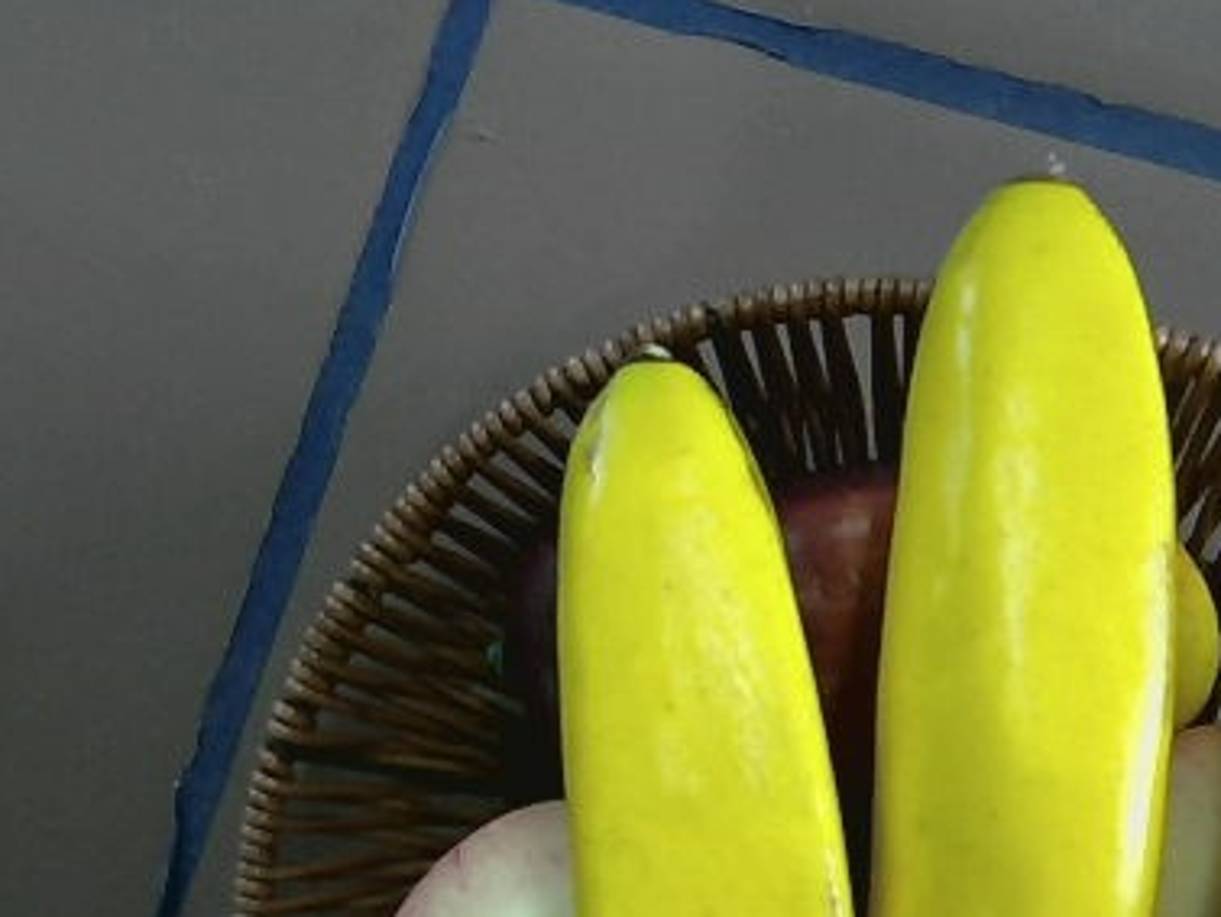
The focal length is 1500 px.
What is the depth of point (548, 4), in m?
0.319
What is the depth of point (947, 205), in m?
0.305
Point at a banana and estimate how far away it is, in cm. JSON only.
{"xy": [714, 908], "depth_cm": 19.6}
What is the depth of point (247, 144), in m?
0.326
